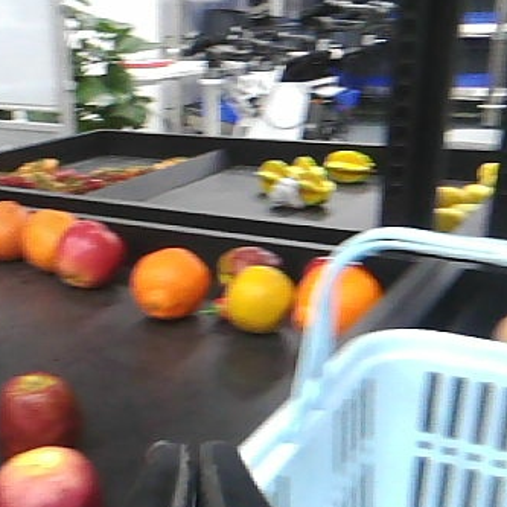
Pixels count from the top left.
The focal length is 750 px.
Fingertips: closer than 0.3 m to the dark red apple at x=46, y=501? Reply YES or NO.
Answer: NO
